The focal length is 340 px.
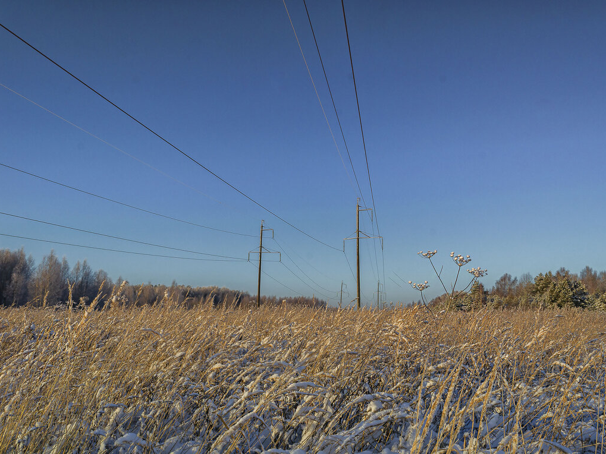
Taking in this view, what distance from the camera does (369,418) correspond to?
1.99 metres

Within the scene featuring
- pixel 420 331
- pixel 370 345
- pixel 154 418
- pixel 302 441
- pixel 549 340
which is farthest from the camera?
pixel 549 340

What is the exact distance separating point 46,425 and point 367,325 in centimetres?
356

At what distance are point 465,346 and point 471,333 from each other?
1719 mm

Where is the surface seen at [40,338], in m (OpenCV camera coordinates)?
(-3.07, 1.32, 4.15)

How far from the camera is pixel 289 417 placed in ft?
7.66

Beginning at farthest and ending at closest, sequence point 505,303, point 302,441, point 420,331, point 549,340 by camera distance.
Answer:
point 505,303
point 549,340
point 420,331
point 302,441

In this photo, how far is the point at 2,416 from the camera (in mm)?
1711

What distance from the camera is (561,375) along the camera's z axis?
260 centimetres

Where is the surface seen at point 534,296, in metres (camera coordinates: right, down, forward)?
(17.81, 5.38, 25.61)

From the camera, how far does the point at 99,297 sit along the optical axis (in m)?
3.27

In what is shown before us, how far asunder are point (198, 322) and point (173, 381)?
2.31 metres

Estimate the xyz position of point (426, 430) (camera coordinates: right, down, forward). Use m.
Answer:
(0.51, 0.85, 1.41)

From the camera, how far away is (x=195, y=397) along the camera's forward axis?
2491 millimetres

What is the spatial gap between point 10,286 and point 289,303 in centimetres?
4287

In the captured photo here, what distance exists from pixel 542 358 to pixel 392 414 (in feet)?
11.0

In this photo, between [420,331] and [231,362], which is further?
[420,331]

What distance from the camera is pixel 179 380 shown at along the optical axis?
8.16ft

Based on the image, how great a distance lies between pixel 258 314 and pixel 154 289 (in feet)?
186

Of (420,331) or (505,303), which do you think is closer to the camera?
(420,331)

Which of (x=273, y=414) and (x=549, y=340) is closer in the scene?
(x=273, y=414)

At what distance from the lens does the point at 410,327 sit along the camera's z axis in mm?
4092

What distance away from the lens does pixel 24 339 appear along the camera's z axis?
418cm
